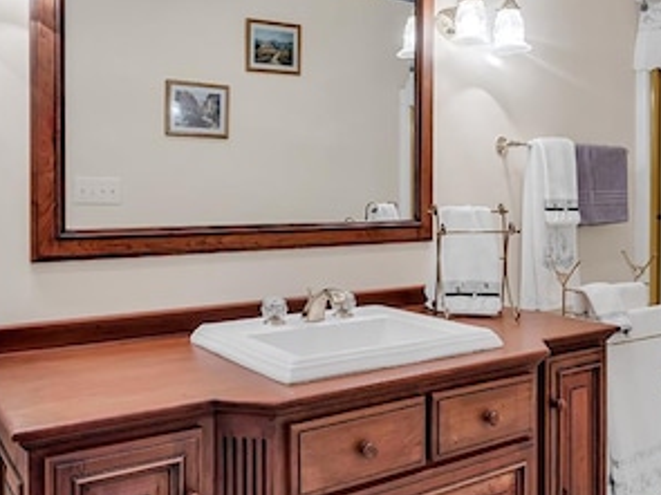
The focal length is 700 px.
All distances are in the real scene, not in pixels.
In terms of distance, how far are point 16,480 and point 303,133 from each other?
121 centimetres

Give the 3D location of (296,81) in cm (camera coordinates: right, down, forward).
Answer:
(-10, -49, 205)

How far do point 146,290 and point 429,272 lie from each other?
0.92 meters

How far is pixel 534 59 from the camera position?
8.68 feet

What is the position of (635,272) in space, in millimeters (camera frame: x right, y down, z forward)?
(1292, 100, 3084)

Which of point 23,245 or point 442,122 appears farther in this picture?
point 442,122

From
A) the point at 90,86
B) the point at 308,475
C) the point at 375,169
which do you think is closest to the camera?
the point at 308,475

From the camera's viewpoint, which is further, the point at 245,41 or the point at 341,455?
the point at 245,41

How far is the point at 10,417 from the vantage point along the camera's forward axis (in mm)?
1209

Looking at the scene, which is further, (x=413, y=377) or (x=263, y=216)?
(x=263, y=216)

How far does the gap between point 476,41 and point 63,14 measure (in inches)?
51.8

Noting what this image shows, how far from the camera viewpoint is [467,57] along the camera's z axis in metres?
2.42

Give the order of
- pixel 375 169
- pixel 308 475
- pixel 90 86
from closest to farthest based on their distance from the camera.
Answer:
pixel 308 475 < pixel 90 86 < pixel 375 169

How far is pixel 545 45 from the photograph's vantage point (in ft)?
8.81

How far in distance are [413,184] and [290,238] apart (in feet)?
1.64

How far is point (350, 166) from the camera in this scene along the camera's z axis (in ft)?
7.12

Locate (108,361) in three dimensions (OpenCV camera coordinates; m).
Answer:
(-0.51, 0.26, 1.59)

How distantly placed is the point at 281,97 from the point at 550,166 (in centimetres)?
107

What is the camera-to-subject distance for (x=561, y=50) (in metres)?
2.75

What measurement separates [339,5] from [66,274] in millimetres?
1131

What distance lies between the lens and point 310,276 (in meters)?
2.09

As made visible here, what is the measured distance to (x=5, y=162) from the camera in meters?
1.59

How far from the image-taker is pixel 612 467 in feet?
8.02
